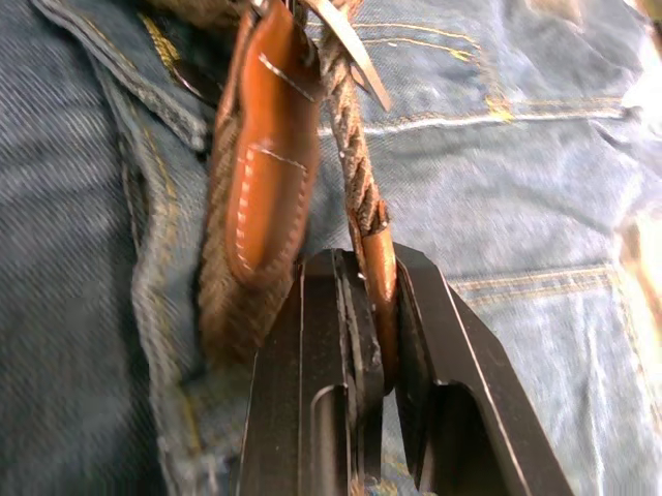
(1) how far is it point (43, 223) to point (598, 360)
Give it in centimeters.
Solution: 23.4 centimeters
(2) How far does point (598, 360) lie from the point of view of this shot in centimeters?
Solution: 20.0 centimeters
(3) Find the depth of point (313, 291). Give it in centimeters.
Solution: 7.4 centimeters
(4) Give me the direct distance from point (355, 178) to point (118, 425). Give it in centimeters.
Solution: 7.5 centimeters
